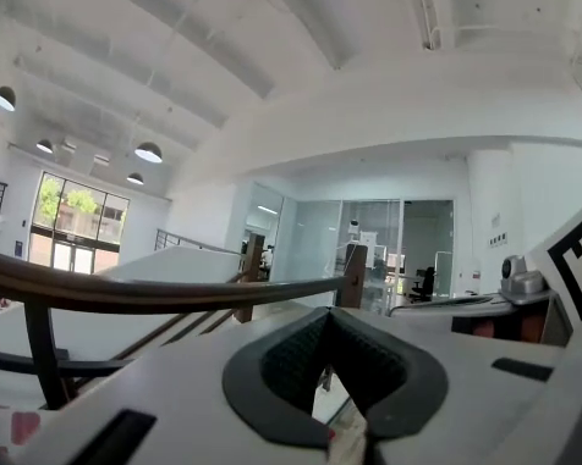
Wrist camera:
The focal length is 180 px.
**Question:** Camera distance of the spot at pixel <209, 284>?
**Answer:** 56.0 centimetres

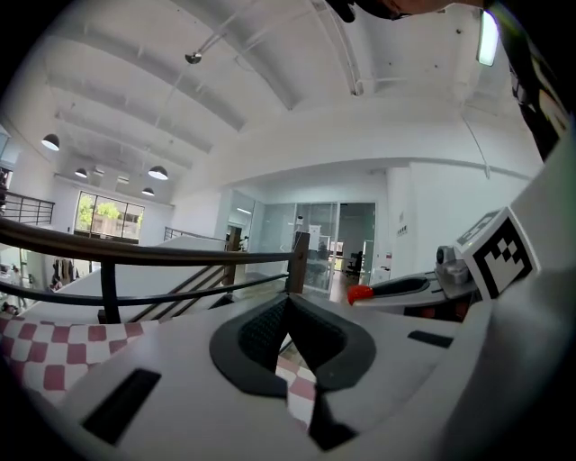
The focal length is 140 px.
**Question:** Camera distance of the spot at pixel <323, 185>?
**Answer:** 362.2 centimetres

